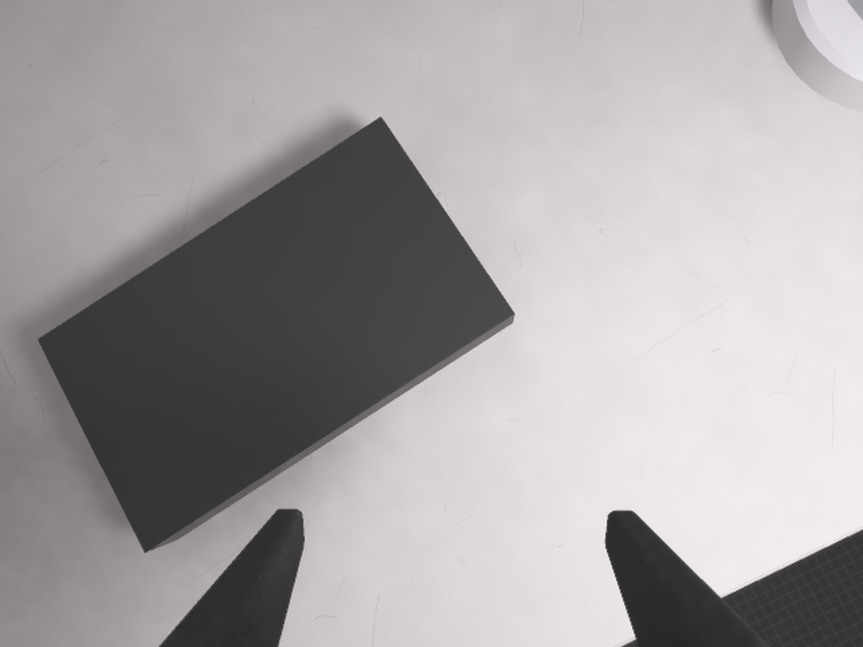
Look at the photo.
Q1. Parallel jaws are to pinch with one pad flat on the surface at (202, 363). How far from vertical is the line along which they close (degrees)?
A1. 0

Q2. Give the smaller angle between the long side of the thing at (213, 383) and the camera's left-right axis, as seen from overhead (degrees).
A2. 32

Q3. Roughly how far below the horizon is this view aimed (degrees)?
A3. 80

